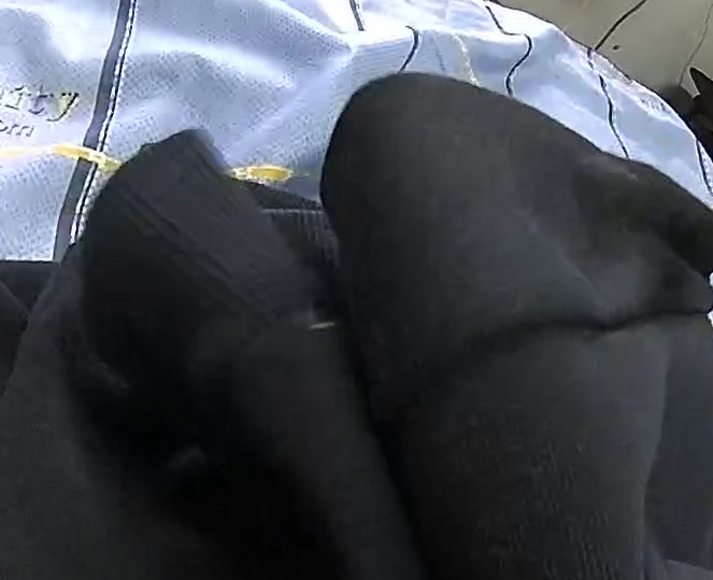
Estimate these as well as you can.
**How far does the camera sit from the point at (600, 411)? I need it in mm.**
approximately 88 millimetres

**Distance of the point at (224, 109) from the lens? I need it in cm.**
approximately 24.8 centimetres

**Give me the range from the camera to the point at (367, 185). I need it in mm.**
approximately 113 millimetres

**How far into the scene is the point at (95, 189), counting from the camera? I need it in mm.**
approximately 222 millimetres

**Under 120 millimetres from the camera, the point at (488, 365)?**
yes

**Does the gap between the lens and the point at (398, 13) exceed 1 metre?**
no

